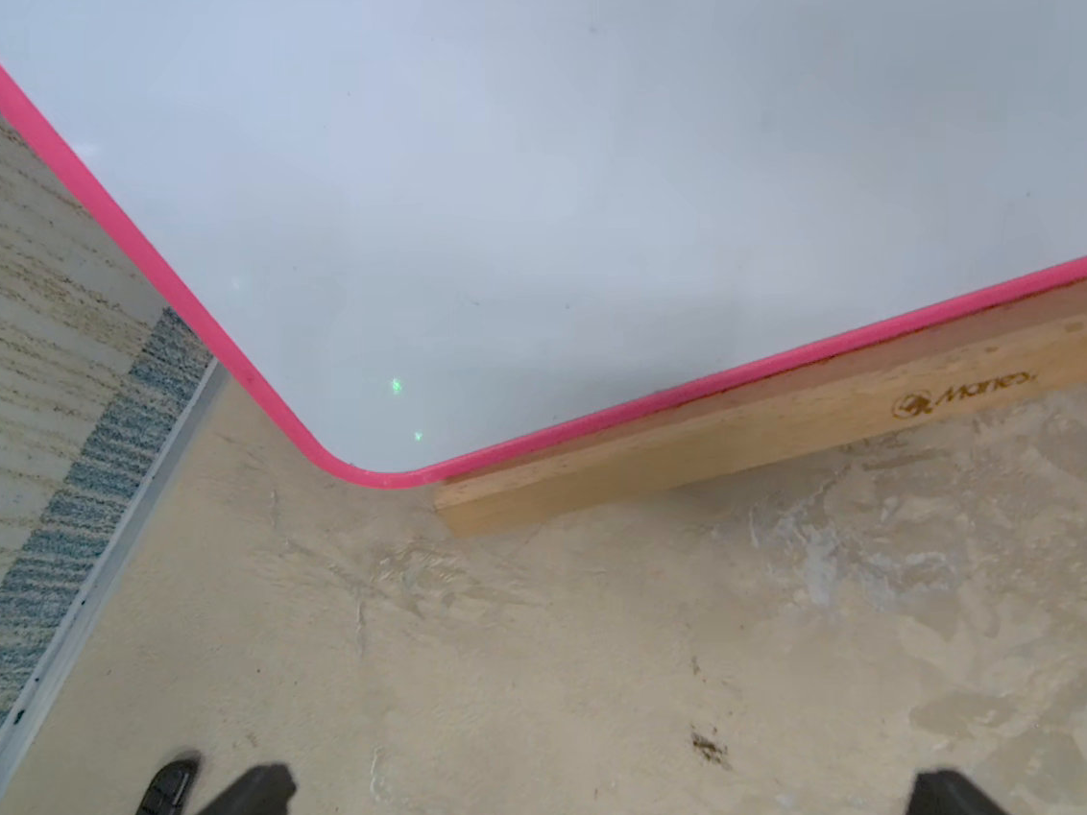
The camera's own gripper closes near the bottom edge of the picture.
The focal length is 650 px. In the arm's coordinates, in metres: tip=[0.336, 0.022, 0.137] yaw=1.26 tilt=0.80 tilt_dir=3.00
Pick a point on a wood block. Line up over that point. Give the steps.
Wood block: pixel (794, 416)
Going straight down, the gripper lands at: (677, 724)
Gap right in the picture ≈ 0.038 m
Gap up in the picture ≈ 0.076 m
Picture right, in the arm's axes = (cos(yaw), sin(yaw)) = (cos(1.26), sin(1.26)) = (0.306, 0.952)
Picture up, in the arm's axes = (-sin(yaw), cos(yaw)) = (-0.952, 0.306)
Move = gap right · picture right + gap up · picture up = 0.038 · (0.306, 0.952) + 0.076 · (-0.952, 0.306) = (-0.061, 0.059) m
Goal = tip + move = (0.336, 0.022) + (-0.061, 0.059) = (0.275, 0.081) m
Distance to move = √((-0.061)² + 0.059²) = 0.085 m
Lined up already (within 0.02 m)? 0.085 ≥ 0.02, so no
